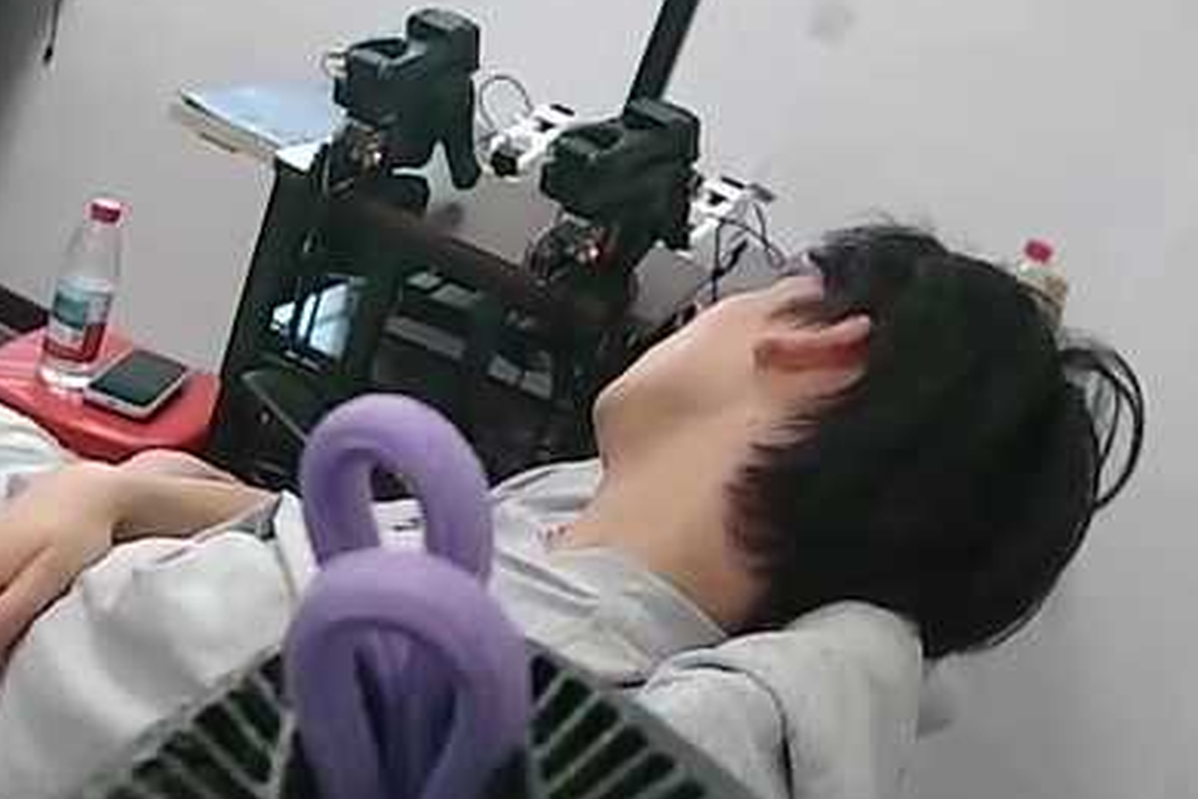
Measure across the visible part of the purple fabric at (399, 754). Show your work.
True span ≈ 1.7 cm
Edge pixels: (304, 754), (510, 755)
Span in the image = sqrt((510 - 304)^2 + (755 - 754)^2) = 206 px
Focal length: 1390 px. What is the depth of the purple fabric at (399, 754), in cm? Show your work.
Distance = focal length * true span / span in the image = 1390 * 1.7 / 206 = 11.5 cm
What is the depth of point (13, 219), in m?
2.60
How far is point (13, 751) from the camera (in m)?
0.61
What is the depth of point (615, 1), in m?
2.12
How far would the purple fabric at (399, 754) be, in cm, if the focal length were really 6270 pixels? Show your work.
Distance = focal length * true span / span in the image = 6270 * 1.7 / 206 = 51.7 cm
